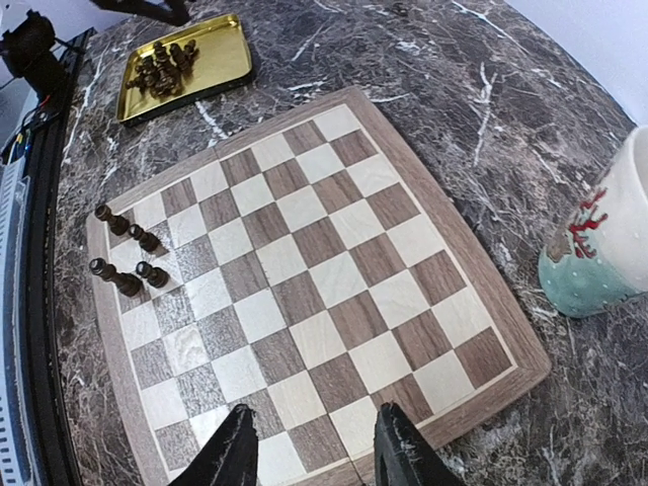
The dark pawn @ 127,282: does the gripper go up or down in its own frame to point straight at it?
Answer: down
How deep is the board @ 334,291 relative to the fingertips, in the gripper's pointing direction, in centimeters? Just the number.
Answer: 12.9
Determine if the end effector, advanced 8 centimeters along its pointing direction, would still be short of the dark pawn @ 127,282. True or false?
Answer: True
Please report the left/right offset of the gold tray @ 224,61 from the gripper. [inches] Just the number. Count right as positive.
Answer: -4.6
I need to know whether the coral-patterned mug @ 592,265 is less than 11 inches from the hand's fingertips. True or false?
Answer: True
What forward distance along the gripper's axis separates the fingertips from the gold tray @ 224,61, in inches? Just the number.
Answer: 15.2
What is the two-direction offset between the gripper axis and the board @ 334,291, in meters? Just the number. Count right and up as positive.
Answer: +0.012, -0.038
